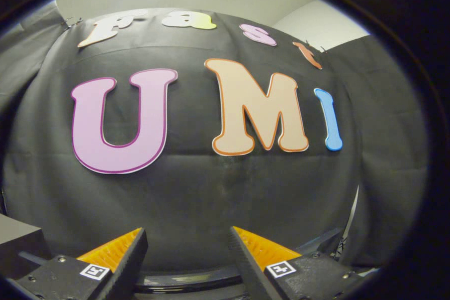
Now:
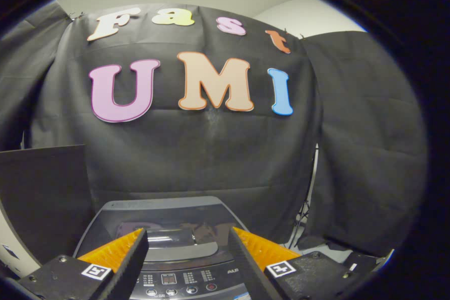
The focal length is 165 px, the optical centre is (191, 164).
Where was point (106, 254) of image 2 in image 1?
on the gripper
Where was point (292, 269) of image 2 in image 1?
on the gripper
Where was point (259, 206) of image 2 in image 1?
hidden
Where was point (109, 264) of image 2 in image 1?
on the gripper
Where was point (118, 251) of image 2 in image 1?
on the gripper
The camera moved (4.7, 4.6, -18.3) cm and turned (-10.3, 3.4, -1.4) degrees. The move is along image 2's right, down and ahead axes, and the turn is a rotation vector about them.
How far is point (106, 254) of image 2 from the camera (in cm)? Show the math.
Match in image 1: it moves with the camera, so can't triangulate
Estimated depth: about 8.6 cm
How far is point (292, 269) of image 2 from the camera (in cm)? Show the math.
Match in image 1: it moves with the camera, so can't triangulate
Estimated depth: about 5.8 cm
